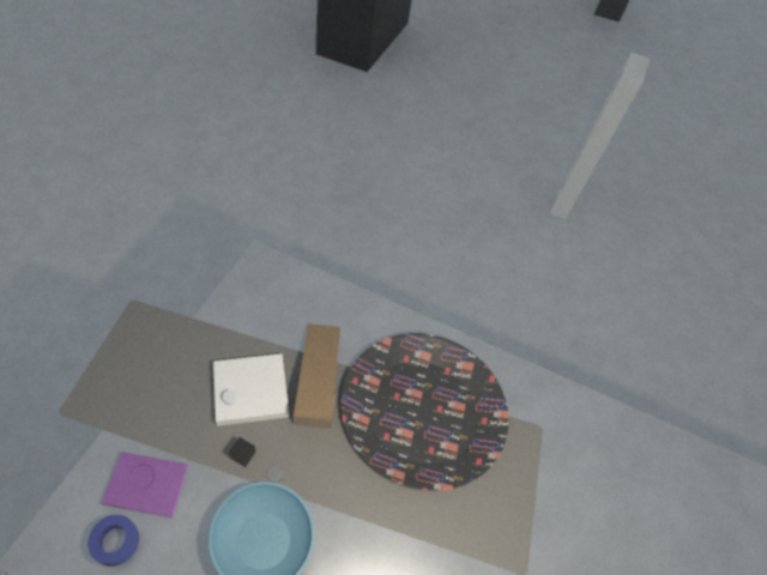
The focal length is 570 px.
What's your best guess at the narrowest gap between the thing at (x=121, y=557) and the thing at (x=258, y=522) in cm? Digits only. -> 9.5
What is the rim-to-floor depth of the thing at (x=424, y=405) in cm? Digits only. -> 1.8
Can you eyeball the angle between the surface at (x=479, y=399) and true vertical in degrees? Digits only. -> 69
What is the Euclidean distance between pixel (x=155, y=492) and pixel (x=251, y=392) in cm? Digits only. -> 18.3
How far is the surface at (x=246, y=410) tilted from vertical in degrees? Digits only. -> 89
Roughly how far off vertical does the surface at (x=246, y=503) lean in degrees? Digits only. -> 48
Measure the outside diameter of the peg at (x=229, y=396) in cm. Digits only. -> 1.9
